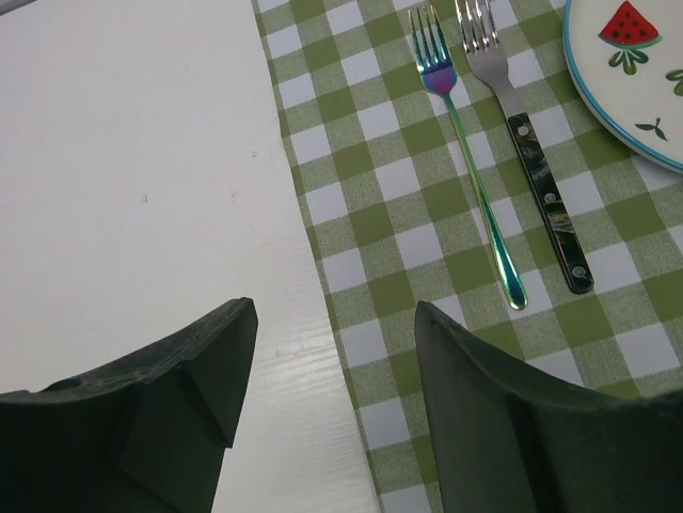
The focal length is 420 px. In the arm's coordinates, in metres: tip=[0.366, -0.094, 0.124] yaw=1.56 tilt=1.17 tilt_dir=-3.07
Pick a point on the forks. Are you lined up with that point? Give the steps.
Forks: at (432, 53)
Where the gripper would land if lowered vertically: (376, 335)
Error right in the picture ≈ 0.042 m
Error up in the picture ≈ 0.194 m
Picture right, in the arm's axes = (cos(yaw), sin(yaw)) = (cos(1.56), sin(1.56)) = (0.011, 1.000)
Picture up, in the arm's axes = (-sin(yaw), cos(yaw)) = (-1.000, 0.011)
Move = error right · picture right + error up · picture up = 0.042 · (0.011, 1.000) + 0.194 · (-1.000, 0.011) = (-0.194, 0.044) m
New position = tip + move = (0.366, -0.094) + (-0.194, 0.044) = (0.172, -0.050) m
Length of the move = √((-0.194)² + 0.044²) = 0.199 m
Lined up (within 0.02 m)? 0.199 ≥ 0.02, so no
